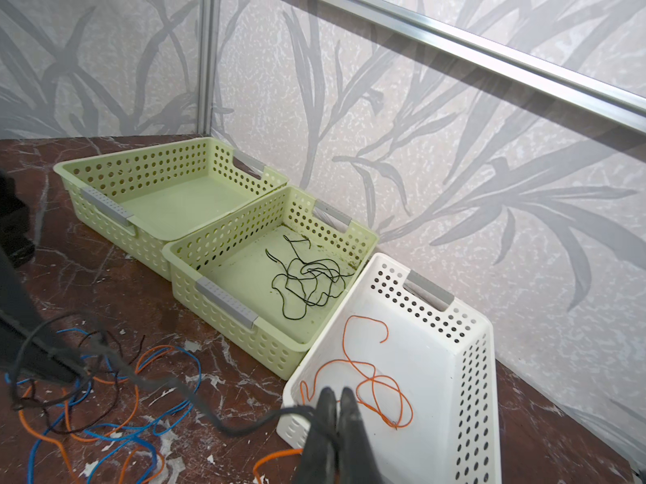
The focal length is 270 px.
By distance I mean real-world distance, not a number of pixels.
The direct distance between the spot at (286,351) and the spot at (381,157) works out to 40.6 centimetres.
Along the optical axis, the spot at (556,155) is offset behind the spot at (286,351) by 8.5 centimetres.
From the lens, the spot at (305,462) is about 6.3 centimetres away.
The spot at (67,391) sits 27.3 centimetres from the camera.
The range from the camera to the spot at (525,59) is 35.8 centimetres.
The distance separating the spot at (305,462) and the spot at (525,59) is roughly 49.3 centimetres.
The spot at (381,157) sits 55.7 centimetres from the camera.
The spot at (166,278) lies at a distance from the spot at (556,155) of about 59.3 centimetres.
